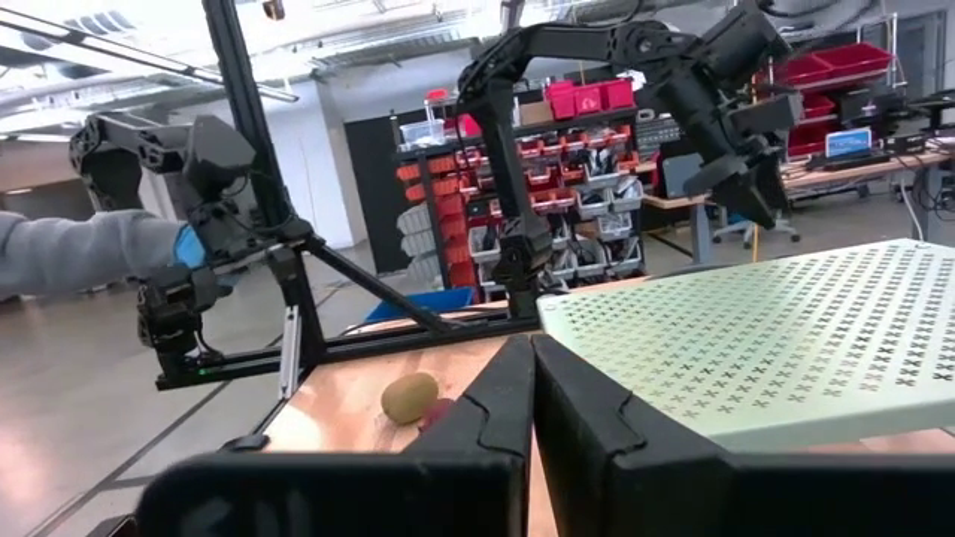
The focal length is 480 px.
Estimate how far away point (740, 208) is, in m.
0.543
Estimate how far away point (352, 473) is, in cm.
3.4
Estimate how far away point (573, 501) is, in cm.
7.1
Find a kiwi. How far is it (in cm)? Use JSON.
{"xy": [409, 396], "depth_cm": 55.7}
